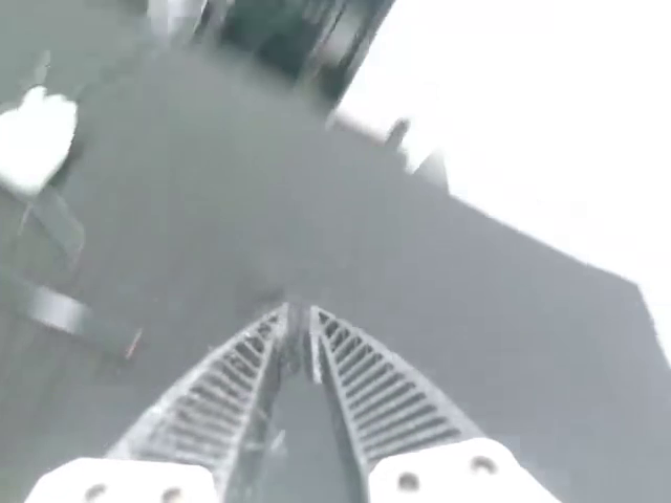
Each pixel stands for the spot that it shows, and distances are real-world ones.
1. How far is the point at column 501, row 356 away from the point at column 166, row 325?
Approximately 10.5 inches.
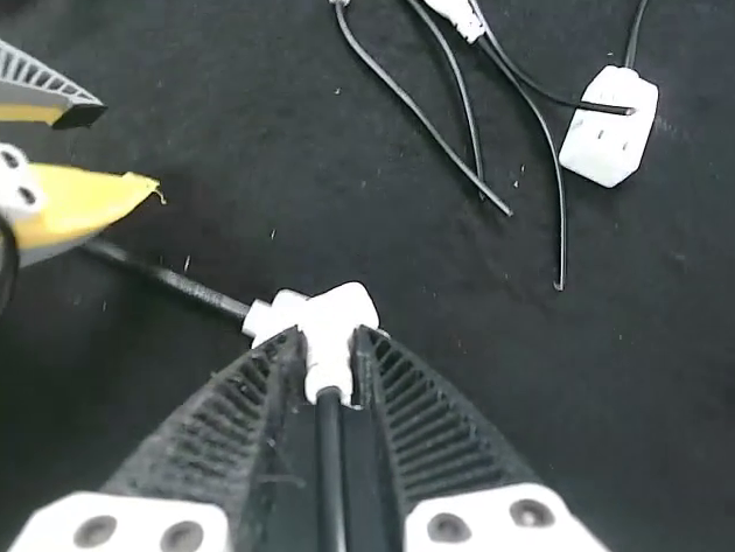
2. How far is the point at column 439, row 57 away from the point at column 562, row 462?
Approximately 7.3 inches.
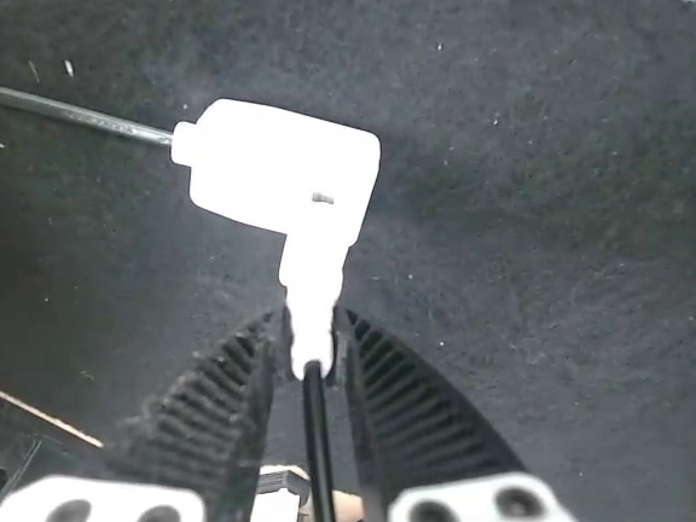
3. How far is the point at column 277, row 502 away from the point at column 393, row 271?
Approximately 5.2 inches.
